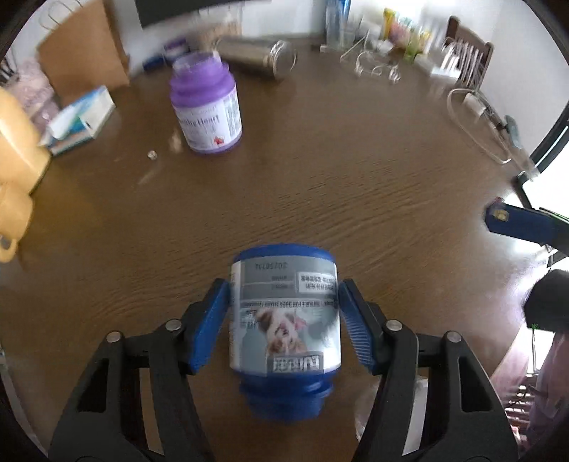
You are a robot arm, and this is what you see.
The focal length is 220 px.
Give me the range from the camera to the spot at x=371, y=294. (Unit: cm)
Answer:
16.0 centimetres
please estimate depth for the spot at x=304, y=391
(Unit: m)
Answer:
0.079 metres
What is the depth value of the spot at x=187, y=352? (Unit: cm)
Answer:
6.5 centimetres
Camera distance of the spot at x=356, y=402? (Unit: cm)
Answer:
12.3 centimetres
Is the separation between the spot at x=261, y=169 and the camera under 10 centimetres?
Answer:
no
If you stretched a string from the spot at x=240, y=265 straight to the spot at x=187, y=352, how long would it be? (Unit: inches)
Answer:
2.2 inches
